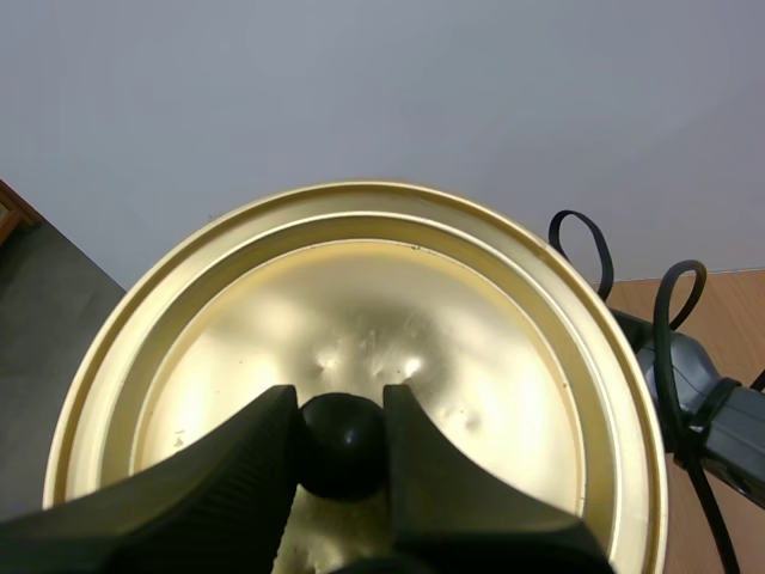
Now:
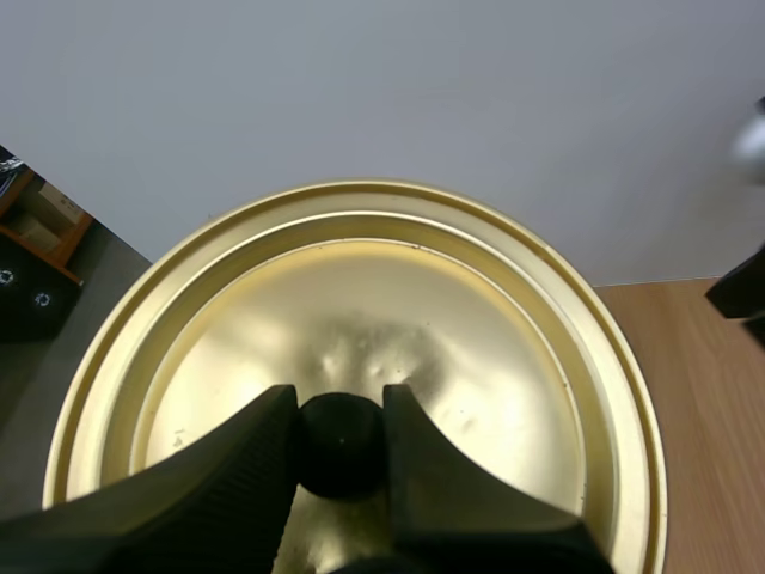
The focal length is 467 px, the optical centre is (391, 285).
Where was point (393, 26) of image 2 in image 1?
[321, 70]
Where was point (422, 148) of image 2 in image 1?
[344, 167]
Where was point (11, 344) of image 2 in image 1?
out of view
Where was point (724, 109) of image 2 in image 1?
[567, 149]
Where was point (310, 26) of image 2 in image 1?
[255, 64]
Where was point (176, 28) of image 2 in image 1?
[142, 55]
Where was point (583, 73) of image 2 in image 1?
[465, 115]
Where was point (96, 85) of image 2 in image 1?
[63, 95]
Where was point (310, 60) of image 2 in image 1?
[253, 90]
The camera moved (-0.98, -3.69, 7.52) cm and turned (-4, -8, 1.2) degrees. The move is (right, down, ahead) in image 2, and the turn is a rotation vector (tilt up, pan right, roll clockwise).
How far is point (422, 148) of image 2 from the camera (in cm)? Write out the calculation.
Match in image 1: (344, 167)
Lens distortion: small
With the camera's turn undone = (344, 167) rotated by (4, 8, -1.2) degrees = (406, 133)
Shift in x = 406 - 422 = -16 px
Pixels from centre = 406 - 391 = 15 px
Depth = (focal length × move right - pixels from centre × move ahead) / shift = (467 × (-0.98) - 15 × 7.52) / (-16) = (-457.66 - 112.8) / (-16) = -570.46 / (-16) = 35.7 cm
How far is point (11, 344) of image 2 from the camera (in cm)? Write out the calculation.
Match in image 1: out of view, so can't triangulate
Depth ≈ 201.3 cm
